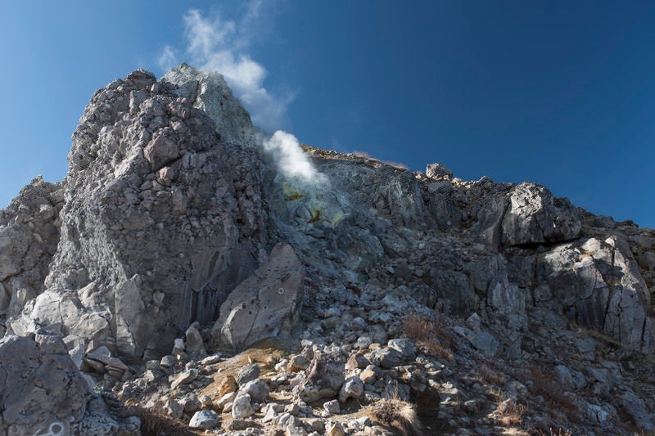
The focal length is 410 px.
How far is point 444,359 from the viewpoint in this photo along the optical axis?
33.6ft

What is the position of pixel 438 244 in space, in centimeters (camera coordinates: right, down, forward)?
(518, 126, 1900)

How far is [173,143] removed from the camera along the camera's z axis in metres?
13.6

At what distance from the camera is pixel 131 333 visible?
10.9m

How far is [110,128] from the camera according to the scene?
49.6ft

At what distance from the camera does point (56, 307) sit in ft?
38.5

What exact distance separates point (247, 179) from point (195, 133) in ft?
8.11

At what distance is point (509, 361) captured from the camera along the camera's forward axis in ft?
43.1

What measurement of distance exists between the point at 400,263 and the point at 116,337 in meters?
11.1

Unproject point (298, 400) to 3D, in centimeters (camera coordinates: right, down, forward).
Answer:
(-57, 361, 803)

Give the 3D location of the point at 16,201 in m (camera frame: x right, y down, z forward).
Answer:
(-11.71, -0.62, 15.33)

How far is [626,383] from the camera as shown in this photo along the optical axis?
1450 cm

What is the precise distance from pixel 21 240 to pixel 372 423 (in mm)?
14182

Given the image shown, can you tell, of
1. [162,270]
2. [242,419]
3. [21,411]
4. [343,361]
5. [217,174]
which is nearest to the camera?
[21,411]

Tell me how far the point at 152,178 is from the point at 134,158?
944 millimetres

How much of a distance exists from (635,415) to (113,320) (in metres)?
15.8

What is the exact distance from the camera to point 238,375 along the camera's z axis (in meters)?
9.35

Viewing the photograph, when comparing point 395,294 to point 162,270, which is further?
point 395,294

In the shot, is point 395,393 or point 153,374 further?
point 153,374

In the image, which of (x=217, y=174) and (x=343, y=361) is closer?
(x=343, y=361)

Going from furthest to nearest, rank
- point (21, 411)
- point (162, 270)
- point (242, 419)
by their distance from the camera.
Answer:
1. point (162, 270)
2. point (242, 419)
3. point (21, 411)

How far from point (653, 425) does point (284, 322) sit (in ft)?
38.0

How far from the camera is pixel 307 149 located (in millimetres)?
29953
